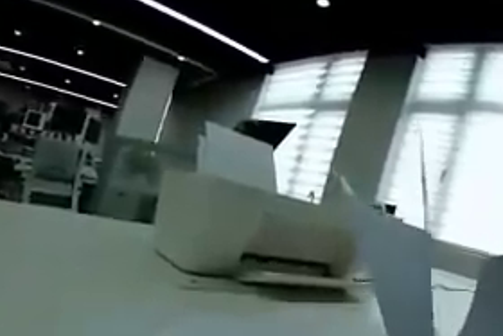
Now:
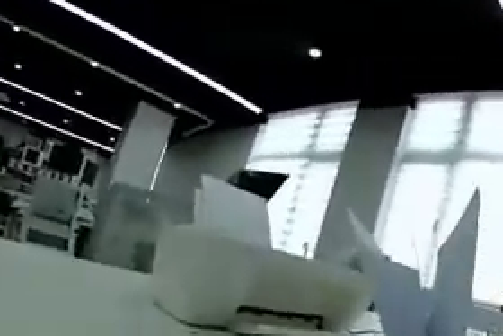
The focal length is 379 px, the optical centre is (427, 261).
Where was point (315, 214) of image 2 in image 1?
[321, 162]
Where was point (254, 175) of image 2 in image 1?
[259, 124]
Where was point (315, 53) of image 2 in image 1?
[323, 2]
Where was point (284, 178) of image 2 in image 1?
[291, 127]
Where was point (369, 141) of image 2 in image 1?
[377, 90]
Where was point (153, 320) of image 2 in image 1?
[155, 271]
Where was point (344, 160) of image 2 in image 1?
[351, 110]
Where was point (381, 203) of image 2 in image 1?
[389, 152]
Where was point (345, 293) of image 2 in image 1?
[352, 242]
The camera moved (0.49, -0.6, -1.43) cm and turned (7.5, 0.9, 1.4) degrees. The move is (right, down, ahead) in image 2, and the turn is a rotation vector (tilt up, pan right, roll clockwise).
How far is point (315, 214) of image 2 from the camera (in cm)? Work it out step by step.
Same point in image 1: (321, 162)
Lens distortion: too large to triangulate
Depth by eye ~ 365.4 cm
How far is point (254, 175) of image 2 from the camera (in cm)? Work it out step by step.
Same point in image 1: (259, 124)
Lens distortion: too large to triangulate
Depth by eye ~ 279.2 cm
